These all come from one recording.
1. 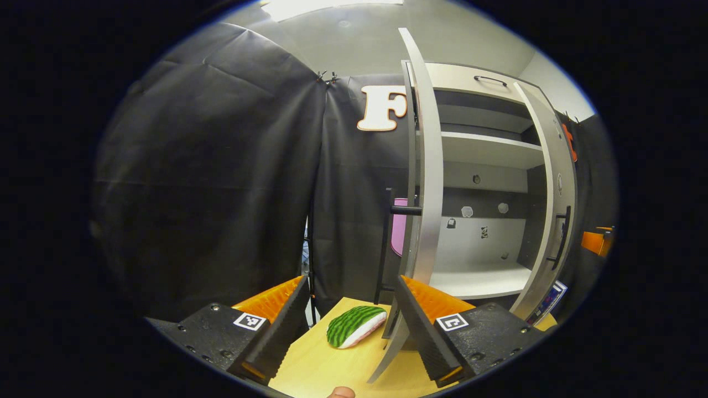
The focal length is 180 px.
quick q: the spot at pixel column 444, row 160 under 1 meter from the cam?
yes

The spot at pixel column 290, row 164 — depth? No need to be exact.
0.61 meters

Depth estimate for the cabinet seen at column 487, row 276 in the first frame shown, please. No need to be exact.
0.43 meters

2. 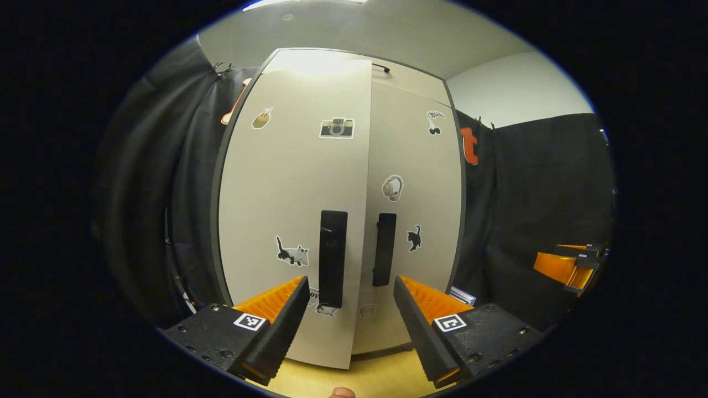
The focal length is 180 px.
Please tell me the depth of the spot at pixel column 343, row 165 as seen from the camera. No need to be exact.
0.20 meters

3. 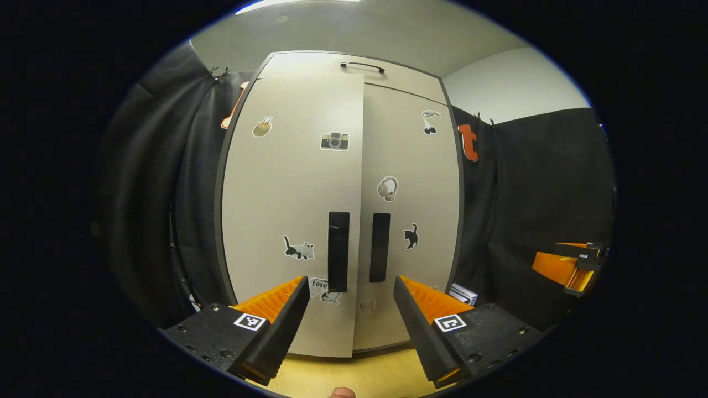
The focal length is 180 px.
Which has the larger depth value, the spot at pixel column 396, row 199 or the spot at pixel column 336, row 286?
the spot at pixel column 396, row 199

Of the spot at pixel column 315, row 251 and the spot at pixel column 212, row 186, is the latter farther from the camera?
yes

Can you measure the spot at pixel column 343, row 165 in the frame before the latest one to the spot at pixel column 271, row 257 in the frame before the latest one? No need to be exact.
0.16 meters

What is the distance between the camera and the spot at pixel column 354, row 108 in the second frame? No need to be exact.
0.20 meters

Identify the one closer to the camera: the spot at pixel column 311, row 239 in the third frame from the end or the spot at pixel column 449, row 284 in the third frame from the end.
the spot at pixel column 449, row 284 in the third frame from the end

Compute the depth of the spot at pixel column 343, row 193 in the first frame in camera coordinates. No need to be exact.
0.79 meters

